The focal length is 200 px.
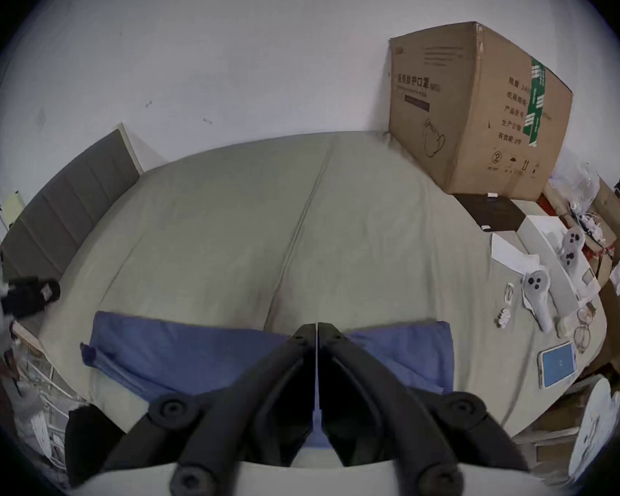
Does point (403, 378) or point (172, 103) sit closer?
point (403, 378)

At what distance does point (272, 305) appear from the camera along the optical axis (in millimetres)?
319

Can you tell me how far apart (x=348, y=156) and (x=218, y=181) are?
46.7 cm

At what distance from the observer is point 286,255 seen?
38.8cm

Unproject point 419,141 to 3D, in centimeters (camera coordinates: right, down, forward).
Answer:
(39.2, -37.9, 59.7)

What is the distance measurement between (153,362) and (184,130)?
1.10 m

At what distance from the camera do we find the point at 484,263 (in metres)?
0.32

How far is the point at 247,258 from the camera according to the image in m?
0.39

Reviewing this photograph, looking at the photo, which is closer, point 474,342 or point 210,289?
point 474,342

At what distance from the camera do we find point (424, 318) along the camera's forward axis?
275mm

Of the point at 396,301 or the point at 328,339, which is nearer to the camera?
the point at 328,339

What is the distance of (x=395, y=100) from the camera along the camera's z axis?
71.5 centimetres

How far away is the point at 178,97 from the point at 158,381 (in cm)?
116.8

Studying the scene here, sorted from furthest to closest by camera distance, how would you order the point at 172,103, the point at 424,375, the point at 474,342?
the point at 172,103
the point at 474,342
the point at 424,375

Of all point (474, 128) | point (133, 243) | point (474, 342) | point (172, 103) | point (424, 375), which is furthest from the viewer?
point (172, 103)

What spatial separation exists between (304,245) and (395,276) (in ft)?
0.59

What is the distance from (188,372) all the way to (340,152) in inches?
30.66

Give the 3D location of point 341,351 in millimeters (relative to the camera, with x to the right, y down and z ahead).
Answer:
(13, 44, 79)

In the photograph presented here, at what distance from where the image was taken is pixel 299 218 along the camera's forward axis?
1.497ft

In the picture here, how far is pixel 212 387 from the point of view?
0.749ft

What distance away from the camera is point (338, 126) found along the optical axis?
89.1 cm

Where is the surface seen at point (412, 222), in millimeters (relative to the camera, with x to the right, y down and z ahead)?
(229, -57, 418)

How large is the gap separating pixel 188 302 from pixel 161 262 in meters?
0.16
